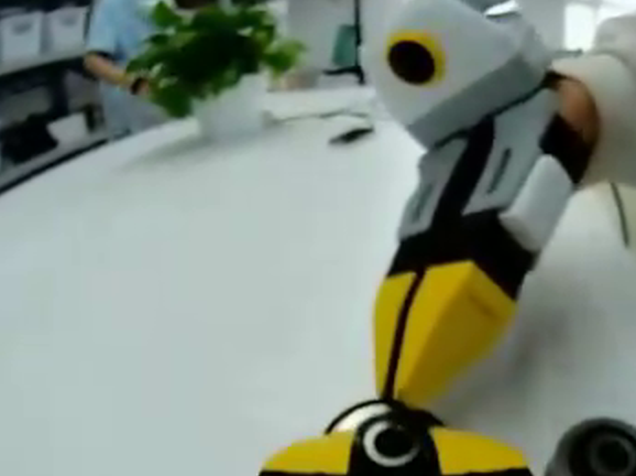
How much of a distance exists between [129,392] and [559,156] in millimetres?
224

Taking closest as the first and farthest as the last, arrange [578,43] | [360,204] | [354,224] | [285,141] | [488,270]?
[488,270] < [354,224] < [360,204] < [285,141] < [578,43]

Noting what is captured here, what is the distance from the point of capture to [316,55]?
4.634 meters

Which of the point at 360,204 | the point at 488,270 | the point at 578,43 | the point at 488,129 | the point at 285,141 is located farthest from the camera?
the point at 578,43

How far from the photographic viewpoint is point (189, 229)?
0.354 metres

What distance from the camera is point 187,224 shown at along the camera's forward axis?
0.368 m

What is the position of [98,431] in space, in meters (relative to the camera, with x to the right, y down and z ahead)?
(-0.109, 0.089, 0.148)

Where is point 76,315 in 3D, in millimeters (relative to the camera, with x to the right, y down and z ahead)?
(-178, 53, 240)

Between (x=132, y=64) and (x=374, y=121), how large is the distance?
20.08 inches

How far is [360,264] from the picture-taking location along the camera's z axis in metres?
0.262

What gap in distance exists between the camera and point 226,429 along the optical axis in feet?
0.490

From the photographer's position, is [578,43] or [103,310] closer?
[103,310]

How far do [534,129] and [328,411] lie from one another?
14.1 cm

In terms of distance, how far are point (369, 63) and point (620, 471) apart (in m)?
0.196

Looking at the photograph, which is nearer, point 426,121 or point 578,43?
point 426,121

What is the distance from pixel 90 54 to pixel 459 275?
1.778 meters

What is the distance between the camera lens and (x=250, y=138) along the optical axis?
75.1 cm

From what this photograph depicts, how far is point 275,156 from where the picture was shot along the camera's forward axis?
57.9 centimetres

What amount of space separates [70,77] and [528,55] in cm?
299.7

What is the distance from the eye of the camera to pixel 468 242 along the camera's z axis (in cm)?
11.8

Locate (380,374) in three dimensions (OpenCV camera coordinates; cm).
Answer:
(2.1, 4.8, 12.9)

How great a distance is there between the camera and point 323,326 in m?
0.206

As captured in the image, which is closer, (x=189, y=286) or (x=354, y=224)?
(x=189, y=286)
